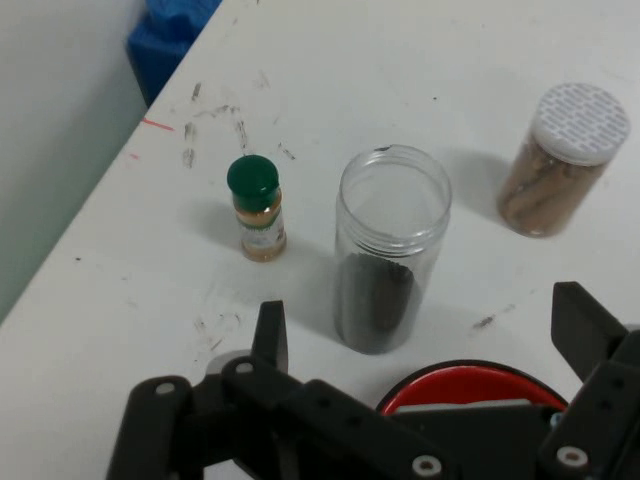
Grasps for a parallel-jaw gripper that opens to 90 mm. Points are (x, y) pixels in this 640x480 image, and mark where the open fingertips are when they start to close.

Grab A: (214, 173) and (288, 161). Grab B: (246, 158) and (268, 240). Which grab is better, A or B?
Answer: B

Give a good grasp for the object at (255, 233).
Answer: [[218, 204], [294, 192]]

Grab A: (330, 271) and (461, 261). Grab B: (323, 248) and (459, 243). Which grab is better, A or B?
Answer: B

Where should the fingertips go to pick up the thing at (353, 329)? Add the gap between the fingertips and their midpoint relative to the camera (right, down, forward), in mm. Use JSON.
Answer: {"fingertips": [[320, 210], [461, 235]], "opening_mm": 83, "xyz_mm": [41, -10, 354]}

